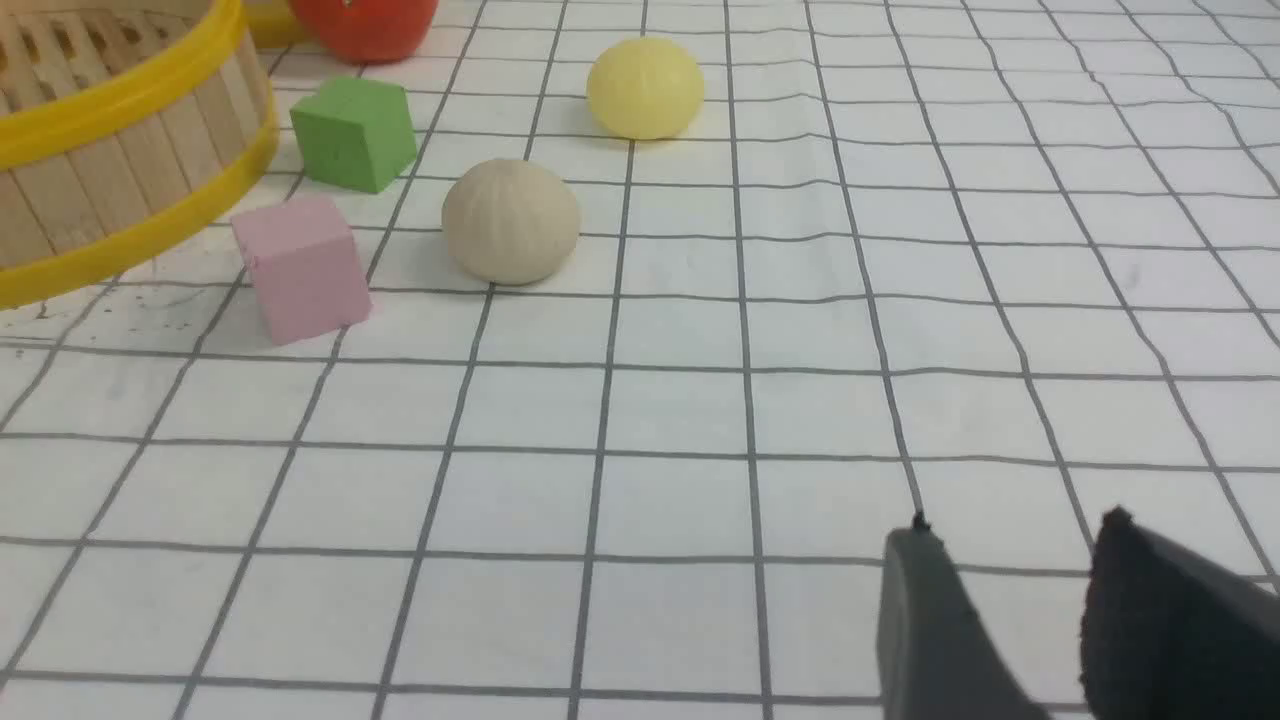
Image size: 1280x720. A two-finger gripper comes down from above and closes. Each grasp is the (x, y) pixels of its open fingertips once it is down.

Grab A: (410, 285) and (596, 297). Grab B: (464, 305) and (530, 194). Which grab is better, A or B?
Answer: B

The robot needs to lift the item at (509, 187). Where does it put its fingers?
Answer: [[422, 251], [601, 254]]

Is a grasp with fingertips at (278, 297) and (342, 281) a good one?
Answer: No

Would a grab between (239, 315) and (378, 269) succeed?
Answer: Yes

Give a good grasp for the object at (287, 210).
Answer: [[228, 313], [388, 267]]

